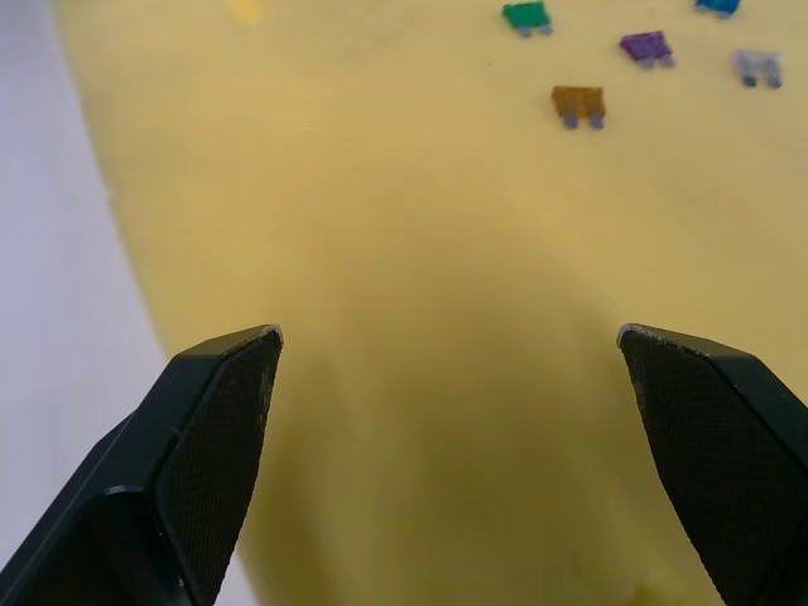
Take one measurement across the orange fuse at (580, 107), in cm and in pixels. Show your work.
True size ~ 1.9 cm
Endpoints: (556, 107), (604, 107)
Size in the image = 604 - 556 = 48 px
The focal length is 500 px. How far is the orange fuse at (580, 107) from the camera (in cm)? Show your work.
Depth = focal length * true size / size in the image = 500 * 1.9 / 48 = 19.8 cm
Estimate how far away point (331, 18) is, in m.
0.217
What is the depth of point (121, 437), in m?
0.061
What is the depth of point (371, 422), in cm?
10.9
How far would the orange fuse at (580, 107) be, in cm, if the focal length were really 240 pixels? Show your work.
Depth = focal length * true size / size in the image = 240 * 1.9 / 48 = 9.5 cm
